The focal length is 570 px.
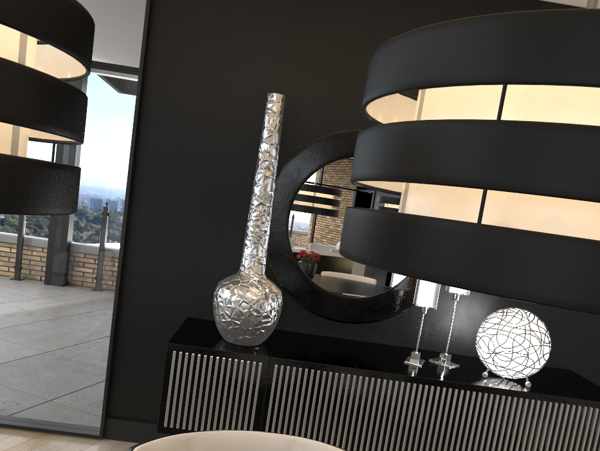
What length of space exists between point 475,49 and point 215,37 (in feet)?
8.98

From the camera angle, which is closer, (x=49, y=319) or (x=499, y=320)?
(x=499, y=320)

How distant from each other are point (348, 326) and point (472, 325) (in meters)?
0.71

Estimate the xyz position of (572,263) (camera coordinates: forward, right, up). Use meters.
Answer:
(0.51, 0.24, -0.03)

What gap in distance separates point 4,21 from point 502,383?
2.68m

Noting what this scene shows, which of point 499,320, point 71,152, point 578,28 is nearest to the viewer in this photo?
point 578,28

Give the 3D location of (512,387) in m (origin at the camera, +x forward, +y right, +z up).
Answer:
(2.68, 1.02, -0.78)

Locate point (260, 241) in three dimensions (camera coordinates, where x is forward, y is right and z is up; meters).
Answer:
(2.74, -0.19, -0.08)

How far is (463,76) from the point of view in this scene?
1.87 feet

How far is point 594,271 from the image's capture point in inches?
19.9

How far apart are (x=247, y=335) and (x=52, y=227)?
1291 mm

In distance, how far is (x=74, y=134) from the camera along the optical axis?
29.2 inches

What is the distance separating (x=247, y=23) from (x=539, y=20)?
2.77 m

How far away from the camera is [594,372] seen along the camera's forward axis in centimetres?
328

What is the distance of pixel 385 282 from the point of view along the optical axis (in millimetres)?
3180

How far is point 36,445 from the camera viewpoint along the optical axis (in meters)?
2.94

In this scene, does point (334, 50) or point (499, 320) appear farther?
point (334, 50)

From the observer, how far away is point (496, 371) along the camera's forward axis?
9.04 feet

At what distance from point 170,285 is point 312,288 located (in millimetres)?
798

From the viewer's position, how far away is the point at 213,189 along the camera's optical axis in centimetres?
314

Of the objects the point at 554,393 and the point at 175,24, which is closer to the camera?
the point at 554,393

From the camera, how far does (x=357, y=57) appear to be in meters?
3.14

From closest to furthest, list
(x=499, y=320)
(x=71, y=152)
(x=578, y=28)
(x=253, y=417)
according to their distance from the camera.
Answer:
(x=578, y=28) < (x=253, y=417) < (x=499, y=320) < (x=71, y=152)
